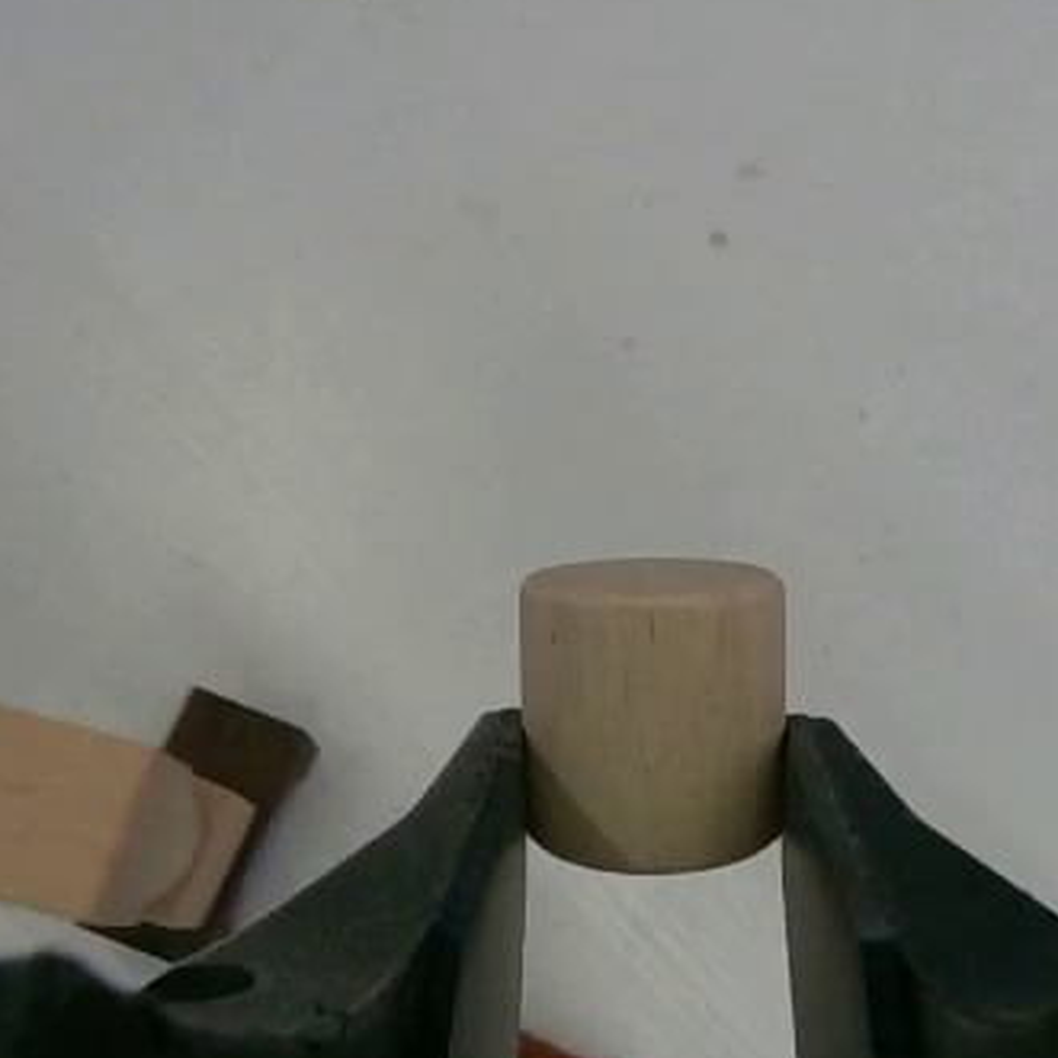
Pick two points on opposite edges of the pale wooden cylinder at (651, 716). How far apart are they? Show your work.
True size ≈ 2.7 cm
Opposite edges: (524, 716), (783, 716)
Size in pixels = 783 - 524 = 259 px
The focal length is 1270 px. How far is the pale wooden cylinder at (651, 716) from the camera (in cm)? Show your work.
Depth = focal length · true size / size in pixels = 1270 · 2.7 / 259 = 13.2 cm
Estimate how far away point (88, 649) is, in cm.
30.2
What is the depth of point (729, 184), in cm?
35.8
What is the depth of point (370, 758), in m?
0.310
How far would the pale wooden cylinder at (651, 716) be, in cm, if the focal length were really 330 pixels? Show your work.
Depth = focal length · true size / size in pixels = 330 · 2.7 / 259 = 3.4 cm
